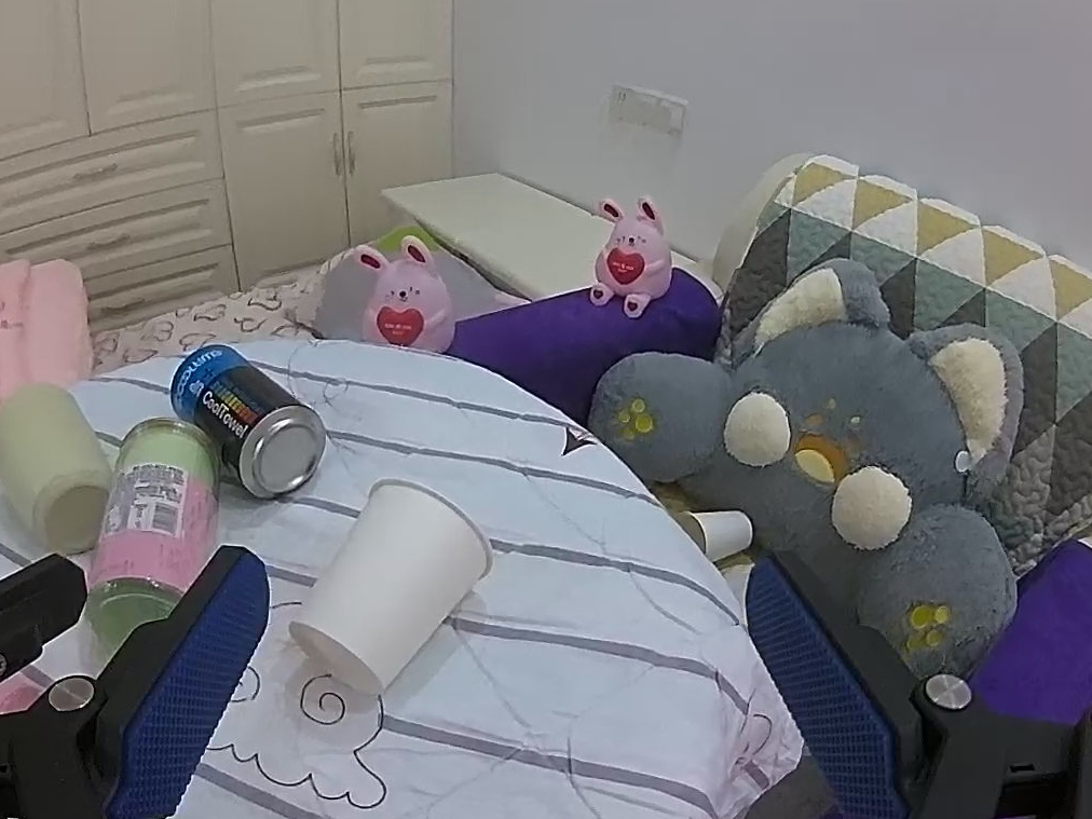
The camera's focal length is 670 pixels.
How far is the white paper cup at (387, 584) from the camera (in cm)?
30.3
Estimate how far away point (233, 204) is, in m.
1.904
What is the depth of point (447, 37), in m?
1.997
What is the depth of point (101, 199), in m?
1.659
